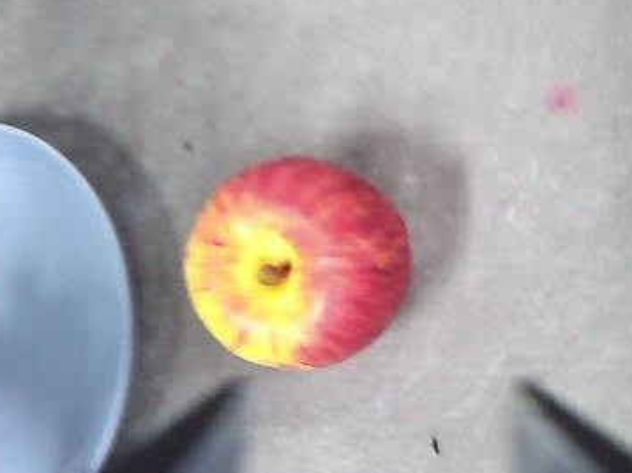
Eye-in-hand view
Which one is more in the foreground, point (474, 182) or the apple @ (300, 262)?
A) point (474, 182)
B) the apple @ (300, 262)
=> B
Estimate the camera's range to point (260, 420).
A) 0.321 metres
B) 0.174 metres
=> A
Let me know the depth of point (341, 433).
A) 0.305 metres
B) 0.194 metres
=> A
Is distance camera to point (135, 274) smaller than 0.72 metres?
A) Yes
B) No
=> A
